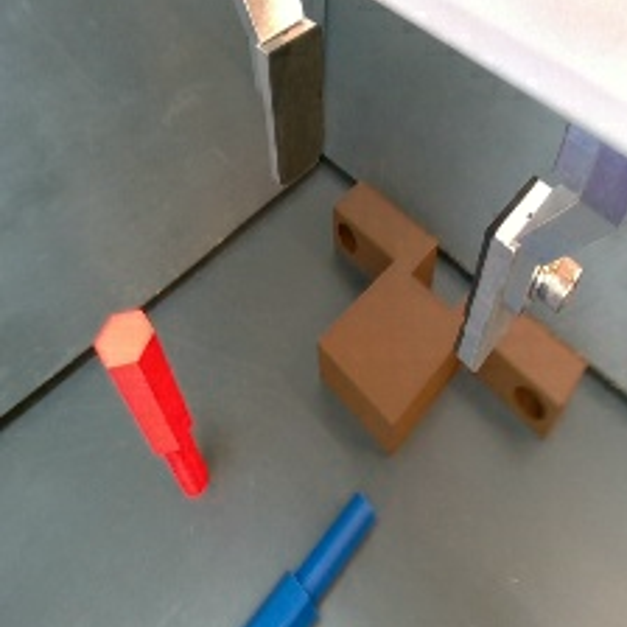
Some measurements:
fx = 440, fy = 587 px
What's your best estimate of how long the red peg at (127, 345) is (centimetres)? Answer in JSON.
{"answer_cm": 9.9}
